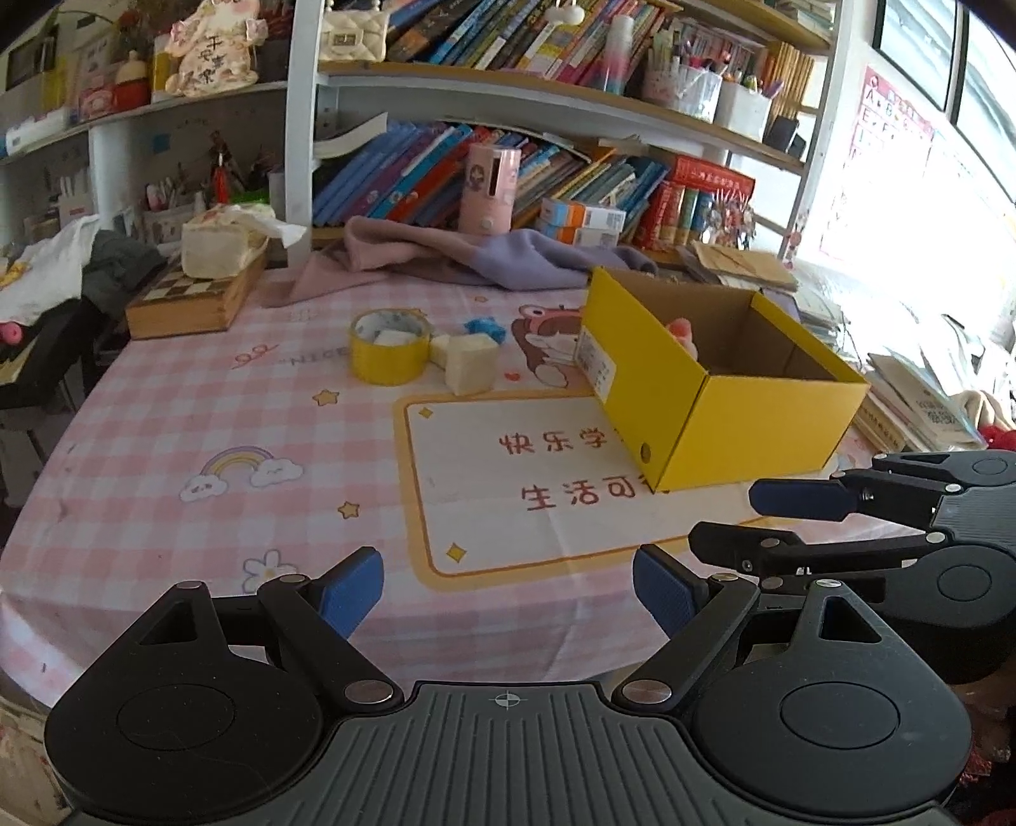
If a lid made to fit the cardboard box @ [767, 403] were put over the yellow-edged tape roll, would it be too small?

no

If you swept your gaze across the photo from one side edge to the other, which edge, left or right, should you start from to reach the cardboard box @ [767, 403] as early as possible?

right

Suppose the length of the cardboard box @ [767, 403] minus the length of the yellow-edged tape roll came out above zero. Must something have gone wrong?

no

